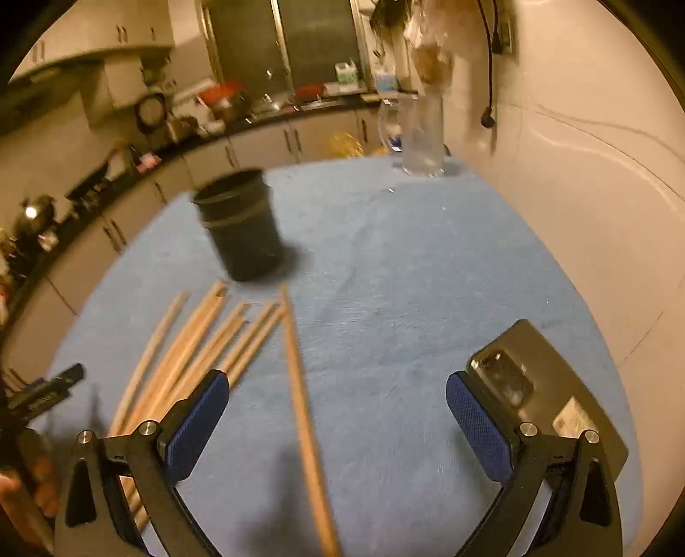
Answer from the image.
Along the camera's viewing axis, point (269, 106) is 154.8 centimetres out.
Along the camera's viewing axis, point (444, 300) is 21.2 centimetres out.
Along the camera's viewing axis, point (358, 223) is 31.8 centimetres out.
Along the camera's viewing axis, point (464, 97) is 57.3 centimetres out.
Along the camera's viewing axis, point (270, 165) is 136.1 centimetres out.
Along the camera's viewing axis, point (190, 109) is 143.8 centimetres out.
